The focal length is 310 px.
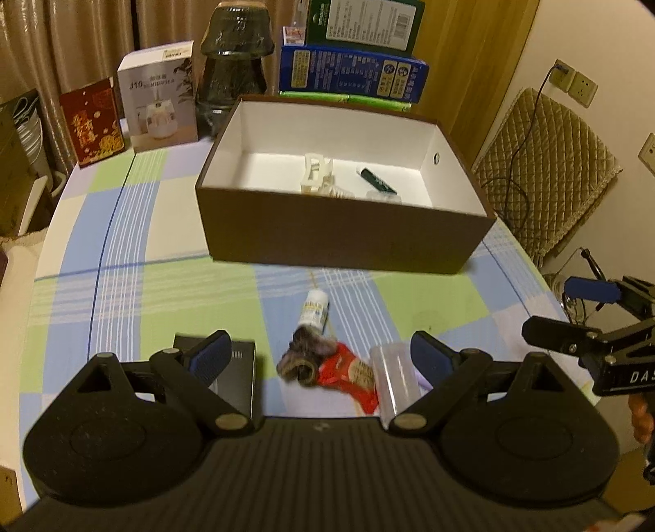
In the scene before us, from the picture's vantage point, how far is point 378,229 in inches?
13.10

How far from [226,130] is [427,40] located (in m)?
0.629

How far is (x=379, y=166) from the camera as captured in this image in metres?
0.544

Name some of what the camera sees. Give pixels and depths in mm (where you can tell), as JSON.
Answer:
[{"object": "red packet", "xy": [348, 374], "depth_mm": 275}, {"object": "clear plastic case", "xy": [394, 379]}, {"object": "quilted chair", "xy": [545, 163], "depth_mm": 715}, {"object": "small white bottle", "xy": [314, 308], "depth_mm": 325}, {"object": "dark green tube", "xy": [377, 181], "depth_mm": 499}, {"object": "red card", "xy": [93, 123], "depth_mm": 396}]

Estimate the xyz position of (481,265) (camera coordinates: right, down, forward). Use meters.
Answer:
(0.250, 0.006, 0.433)

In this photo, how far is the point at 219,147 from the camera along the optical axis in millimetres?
355

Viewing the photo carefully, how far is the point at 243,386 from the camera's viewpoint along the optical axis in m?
0.244

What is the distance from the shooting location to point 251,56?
1.322 feet

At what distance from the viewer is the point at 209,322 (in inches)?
12.79

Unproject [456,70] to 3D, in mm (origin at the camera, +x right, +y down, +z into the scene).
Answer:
(402, -573, 719)

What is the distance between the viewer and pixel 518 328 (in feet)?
1.201

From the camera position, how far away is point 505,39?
2.105 feet

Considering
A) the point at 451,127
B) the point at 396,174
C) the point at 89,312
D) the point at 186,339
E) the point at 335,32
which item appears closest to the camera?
the point at 186,339

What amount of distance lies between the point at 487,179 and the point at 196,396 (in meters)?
1.116

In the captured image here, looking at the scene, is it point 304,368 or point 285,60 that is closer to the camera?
point 304,368

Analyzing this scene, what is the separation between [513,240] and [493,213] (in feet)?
0.705

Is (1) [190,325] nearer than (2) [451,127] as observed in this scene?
Yes

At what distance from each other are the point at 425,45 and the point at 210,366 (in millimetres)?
876
